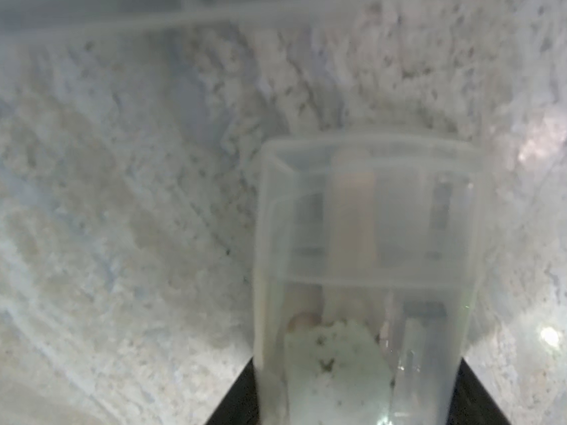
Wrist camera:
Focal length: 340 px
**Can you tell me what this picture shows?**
A blurry close-up shows a translucent, boxy object in front of a speckled, stone-like surface, with dark parts at the bottom edge.

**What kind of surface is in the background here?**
It is a mottled grey and white surface that looks like stone, with some shiny reflections.

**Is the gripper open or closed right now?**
It's hard to tell

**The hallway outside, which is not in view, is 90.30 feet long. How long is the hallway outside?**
90.30 feet

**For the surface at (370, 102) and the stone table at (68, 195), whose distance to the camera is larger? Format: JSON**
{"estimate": "stone table at (68, 195)"}

